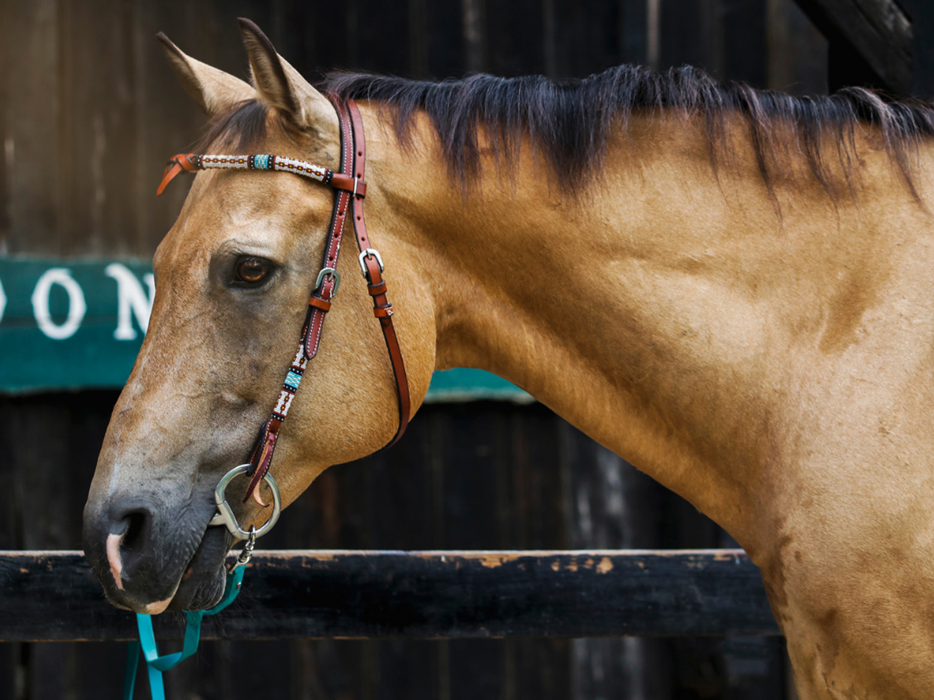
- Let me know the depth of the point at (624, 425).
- I'd say 1166 millimetres.
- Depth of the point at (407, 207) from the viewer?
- It's 1134 millimetres away.
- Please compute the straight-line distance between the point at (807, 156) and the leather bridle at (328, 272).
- I'd say 558 millimetres.
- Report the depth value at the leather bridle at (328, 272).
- It's about 1086 millimetres away.
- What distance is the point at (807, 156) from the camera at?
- The point at (807, 156) sits about 1112 millimetres away.
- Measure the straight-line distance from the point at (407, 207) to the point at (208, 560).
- I'd say 454 millimetres.
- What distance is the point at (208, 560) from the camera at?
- 1072 millimetres or so.
